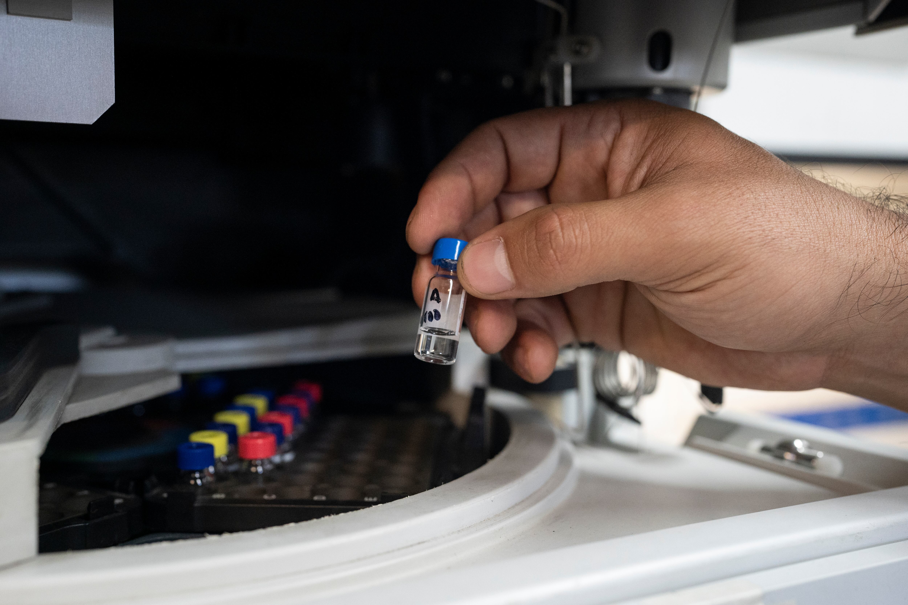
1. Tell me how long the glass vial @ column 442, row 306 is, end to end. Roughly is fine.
0.03m.
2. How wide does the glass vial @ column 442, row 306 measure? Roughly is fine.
0.01m.
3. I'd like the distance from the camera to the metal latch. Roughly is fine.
0.29m.
